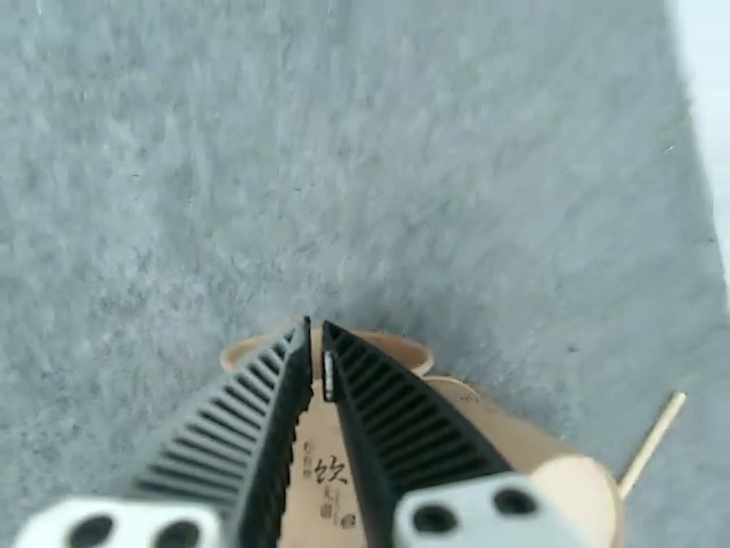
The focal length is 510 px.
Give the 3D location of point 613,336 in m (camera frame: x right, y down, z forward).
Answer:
(0.135, 0.033, 0.281)

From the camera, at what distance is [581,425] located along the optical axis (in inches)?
10.74

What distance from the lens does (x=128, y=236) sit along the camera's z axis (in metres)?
0.193

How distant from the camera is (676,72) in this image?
11.72 inches

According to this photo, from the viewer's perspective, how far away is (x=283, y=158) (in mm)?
214

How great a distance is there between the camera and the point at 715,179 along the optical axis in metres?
0.308

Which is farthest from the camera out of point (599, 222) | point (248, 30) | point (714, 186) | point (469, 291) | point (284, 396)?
point (714, 186)

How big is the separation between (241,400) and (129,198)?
4.88 inches

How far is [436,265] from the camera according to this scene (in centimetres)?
24.1

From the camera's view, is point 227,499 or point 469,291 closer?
point 227,499

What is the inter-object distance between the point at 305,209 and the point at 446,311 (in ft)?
0.270

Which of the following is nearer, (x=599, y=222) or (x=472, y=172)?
(x=472, y=172)

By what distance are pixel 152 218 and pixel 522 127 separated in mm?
180

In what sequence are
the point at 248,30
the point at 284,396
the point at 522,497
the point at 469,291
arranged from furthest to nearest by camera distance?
the point at 469,291, the point at 248,30, the point at 284,396, the point at 522,497

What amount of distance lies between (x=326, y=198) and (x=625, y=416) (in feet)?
0.669

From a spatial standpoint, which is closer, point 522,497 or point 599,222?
point 522,497

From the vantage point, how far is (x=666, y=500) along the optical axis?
0.971 ft

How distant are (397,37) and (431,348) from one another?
143 mm

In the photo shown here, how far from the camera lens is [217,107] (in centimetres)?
20.4

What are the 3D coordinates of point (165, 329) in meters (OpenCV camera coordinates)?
(-0.076, 0.021, 0.198)

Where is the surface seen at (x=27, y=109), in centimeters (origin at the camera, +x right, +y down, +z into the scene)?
(-11.8, -5.9, 18.1)

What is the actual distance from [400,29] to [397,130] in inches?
1.81

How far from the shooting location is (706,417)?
0.307m
